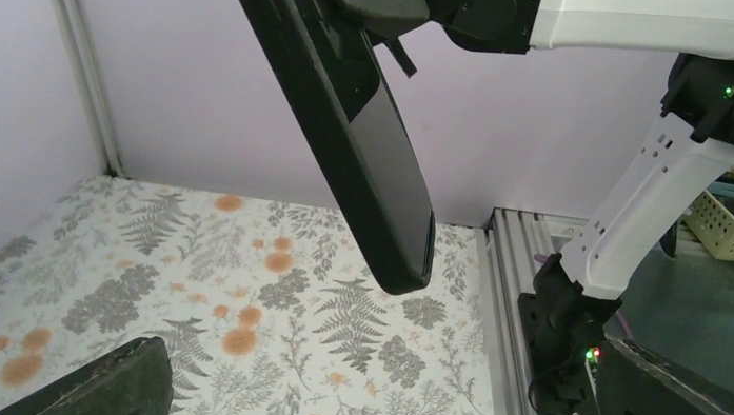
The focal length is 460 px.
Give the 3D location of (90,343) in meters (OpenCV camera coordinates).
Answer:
(-0.335, 0.165, 0.557)

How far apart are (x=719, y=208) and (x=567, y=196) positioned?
0.811 feet

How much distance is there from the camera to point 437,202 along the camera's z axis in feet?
2.790

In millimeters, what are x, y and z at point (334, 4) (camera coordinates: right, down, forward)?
(-10, -63, 141)

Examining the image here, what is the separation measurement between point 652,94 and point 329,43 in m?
0.736

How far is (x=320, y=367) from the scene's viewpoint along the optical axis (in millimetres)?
558

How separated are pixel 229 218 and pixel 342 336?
299 millimetres

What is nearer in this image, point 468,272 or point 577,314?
point 577,314

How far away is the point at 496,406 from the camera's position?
21.12 inches

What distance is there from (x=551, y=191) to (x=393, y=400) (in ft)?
1.587

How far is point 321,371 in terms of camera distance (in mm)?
555

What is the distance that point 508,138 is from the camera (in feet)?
2.499

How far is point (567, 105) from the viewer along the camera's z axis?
28.30 inches

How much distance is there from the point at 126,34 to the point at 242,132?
234mm

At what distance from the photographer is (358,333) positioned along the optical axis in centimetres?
60.2

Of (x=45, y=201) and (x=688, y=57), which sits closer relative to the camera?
(x=688, y=57)

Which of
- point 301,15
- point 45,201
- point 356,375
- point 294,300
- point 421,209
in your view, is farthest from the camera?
point 45,201

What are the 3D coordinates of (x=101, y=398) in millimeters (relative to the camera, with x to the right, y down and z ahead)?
(-43, 31, 75)

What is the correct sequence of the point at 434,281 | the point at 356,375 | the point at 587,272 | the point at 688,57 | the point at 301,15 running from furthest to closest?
the point at 434,281, the point at 356,375, the point at 587,272, the point at 688,57, the point at 301,15

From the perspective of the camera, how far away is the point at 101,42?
0.740 m

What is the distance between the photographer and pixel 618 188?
1.475ft

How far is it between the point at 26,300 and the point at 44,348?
9.2 cm

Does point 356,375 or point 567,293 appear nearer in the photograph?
point 567,293
